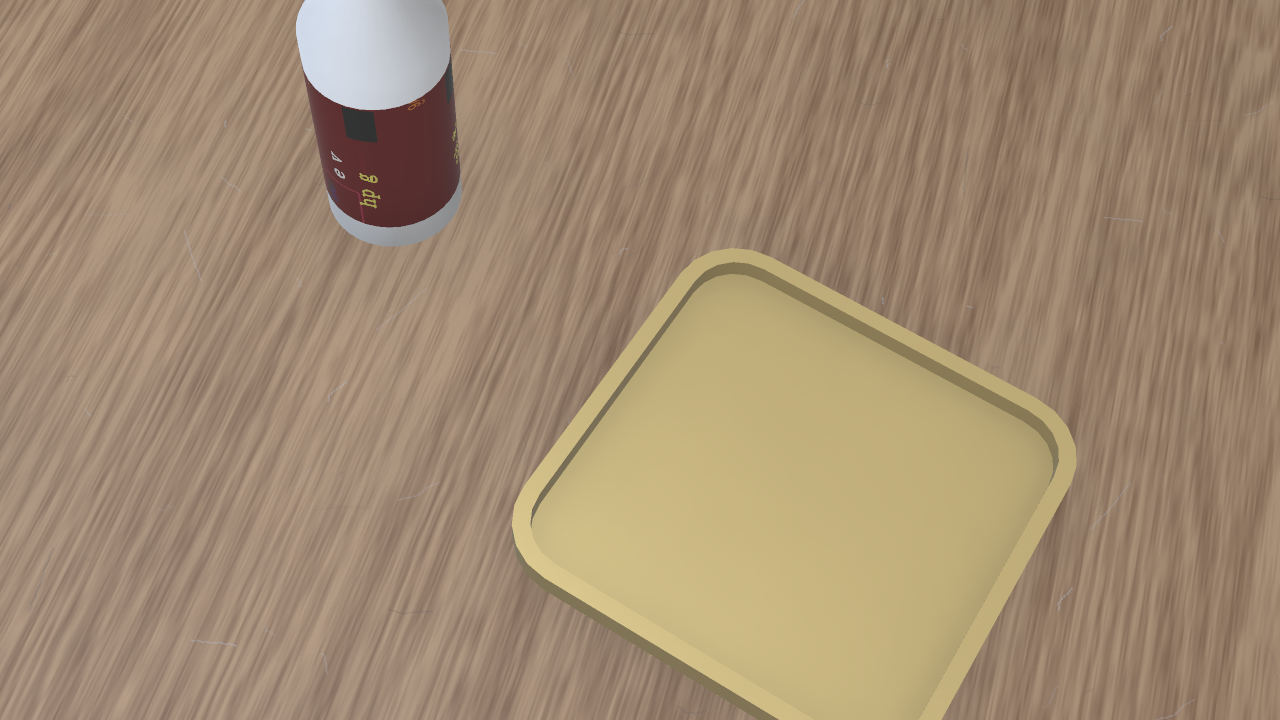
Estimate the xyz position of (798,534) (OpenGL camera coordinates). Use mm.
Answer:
(64, -70, -684)

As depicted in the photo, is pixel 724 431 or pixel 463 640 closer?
pixel 463 640

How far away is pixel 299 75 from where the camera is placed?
0.794 meters

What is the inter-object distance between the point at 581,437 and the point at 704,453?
0.051 meters

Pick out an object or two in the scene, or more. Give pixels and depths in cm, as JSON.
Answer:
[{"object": "tray", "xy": [795, 498], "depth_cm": 69.2}]

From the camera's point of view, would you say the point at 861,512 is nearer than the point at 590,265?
Yes

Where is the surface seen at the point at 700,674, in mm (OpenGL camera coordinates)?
(23, -119, -645)

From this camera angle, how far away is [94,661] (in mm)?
648

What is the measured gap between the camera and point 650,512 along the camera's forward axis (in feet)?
2.251

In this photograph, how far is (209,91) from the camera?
2.582 feet

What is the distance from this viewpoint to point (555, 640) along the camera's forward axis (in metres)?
0.660

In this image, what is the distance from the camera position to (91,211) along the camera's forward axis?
75.1 centimetres

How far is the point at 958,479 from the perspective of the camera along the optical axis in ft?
2.295

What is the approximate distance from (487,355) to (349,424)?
6.5 centimetres

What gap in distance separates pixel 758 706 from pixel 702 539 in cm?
7.5

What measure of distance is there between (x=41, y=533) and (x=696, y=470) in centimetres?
26.2

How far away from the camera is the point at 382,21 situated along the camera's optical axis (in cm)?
64.0

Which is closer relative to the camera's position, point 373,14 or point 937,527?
point 373,14
